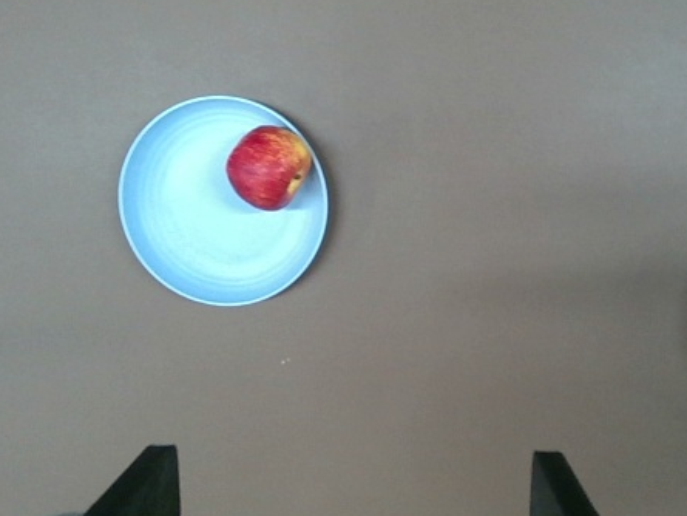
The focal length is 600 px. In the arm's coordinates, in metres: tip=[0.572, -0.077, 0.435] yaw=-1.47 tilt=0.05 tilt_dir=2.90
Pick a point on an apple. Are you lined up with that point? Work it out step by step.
Apple: pixel (270, 162)
Going straight down, the gripper lands at: (391, 262)
Error right in the image ≈ -0.100 m
Error up in the image ≈ 0.099 m
Image right, in the arm's axes = (cos(yaw), sin(yaw)) = (cos(-1.47), sin(-1.47)) = (0.101, -0.995)
Image up, in the arm's axes = (-sin(yaw), cos(yaw)) = (0.995, 0.101)
Move = error right · image right + error up · image up = -0.100 · (0.101, -0.995) + 0.099 · (0.995, 0.101) = (0.088, 0.109) m
Goal = tip + move = (0.572, -0.077) + (0.088, 0.109) = (0.660, 0.032) m
Length of the move = √(0.088² + 0.109²) = 0.140 m
Lined up (within 0.02 m)? 0.140 ≥ 0.02, so no
